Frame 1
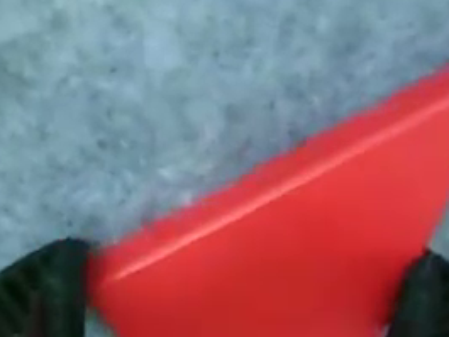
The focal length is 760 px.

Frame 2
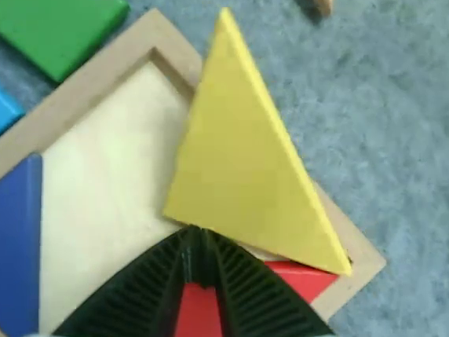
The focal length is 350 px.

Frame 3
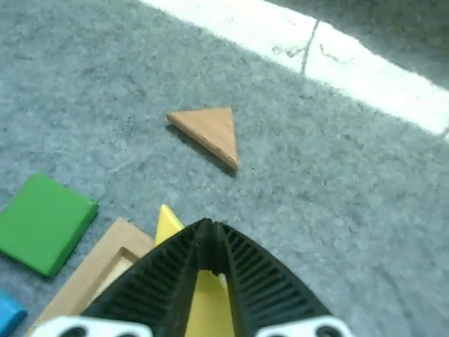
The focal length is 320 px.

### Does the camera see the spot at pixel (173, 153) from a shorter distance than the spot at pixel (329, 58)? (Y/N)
Y

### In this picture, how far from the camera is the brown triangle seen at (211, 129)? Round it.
0.16 m

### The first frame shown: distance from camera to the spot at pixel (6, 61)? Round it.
0.10 m

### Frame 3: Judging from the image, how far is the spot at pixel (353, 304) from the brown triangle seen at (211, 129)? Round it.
0.10 m

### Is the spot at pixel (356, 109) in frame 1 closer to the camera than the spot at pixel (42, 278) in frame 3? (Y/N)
Y

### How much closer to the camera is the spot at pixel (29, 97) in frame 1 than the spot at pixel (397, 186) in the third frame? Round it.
0.06 m

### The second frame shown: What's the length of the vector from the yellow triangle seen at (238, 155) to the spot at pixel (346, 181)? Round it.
0.05 m

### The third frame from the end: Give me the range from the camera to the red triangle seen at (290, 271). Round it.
0.11 m

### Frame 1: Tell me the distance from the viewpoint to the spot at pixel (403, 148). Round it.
0.11 m

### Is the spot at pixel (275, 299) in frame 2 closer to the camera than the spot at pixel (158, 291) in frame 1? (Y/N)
Y

